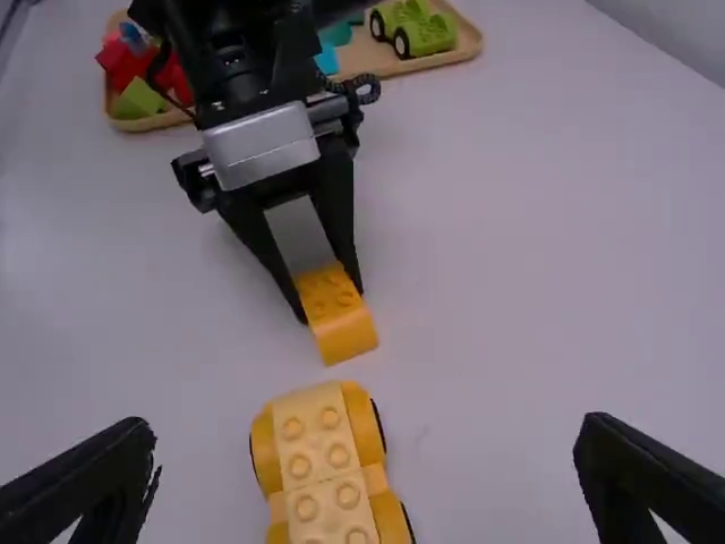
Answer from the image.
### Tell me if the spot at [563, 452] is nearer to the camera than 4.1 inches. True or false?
false

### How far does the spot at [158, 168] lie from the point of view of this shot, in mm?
362 millimeters

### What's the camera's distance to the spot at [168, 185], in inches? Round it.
14 inches

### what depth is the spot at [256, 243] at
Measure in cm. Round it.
23 centimeters

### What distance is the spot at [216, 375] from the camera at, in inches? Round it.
10 inches

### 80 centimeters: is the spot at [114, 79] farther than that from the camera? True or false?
false

